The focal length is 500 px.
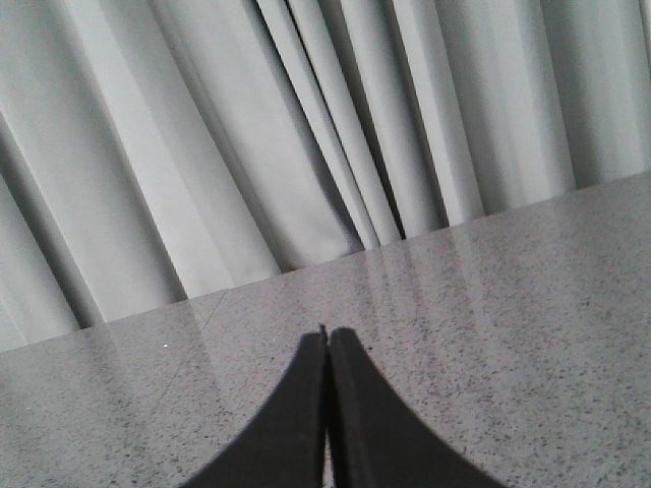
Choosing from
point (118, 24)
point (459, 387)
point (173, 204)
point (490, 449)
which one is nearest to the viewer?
point (490, 449)

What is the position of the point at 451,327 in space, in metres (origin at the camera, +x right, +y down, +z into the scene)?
(0.094, 0.073, 0.386)

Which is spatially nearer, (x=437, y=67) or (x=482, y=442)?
(x=482, y=442)

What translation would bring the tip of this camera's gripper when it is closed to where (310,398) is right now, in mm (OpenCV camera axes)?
(-4, -4, -34)

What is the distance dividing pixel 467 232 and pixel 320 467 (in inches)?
21.75

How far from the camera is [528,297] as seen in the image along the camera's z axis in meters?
0.399

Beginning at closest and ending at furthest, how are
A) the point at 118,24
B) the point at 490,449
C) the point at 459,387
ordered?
the point at 490,449 < the point at 459,387 < the point at 118,24

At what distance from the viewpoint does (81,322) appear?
71.5 centimetres

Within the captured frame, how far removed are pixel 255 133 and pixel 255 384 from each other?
13.59 inches

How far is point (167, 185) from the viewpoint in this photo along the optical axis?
0.631 m

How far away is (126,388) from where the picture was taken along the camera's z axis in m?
0.458

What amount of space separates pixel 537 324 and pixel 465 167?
31.2 cm

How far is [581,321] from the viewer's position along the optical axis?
1.124 ft

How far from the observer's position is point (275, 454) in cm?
6.8

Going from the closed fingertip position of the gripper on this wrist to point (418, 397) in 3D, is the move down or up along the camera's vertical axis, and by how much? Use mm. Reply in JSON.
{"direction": "down", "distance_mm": 71}

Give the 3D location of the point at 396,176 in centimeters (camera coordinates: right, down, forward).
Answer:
(8.4, -7.2, 62.8)

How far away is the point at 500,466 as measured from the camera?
0.798 ft

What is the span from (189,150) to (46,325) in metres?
0.320

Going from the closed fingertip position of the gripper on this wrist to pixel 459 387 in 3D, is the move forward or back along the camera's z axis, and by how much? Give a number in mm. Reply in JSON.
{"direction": "forward", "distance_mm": 194}

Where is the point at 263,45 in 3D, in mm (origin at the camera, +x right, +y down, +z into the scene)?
(-77, -220, 585)

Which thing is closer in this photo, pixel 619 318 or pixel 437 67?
pixel 619 318

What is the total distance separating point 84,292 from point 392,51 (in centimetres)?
51.9

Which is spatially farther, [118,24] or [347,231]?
[347,231]

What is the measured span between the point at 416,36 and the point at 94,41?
37.2 cm

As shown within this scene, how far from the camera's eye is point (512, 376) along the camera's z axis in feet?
1.007

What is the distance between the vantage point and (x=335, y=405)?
0.294 feet

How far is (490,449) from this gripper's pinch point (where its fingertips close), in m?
0.178
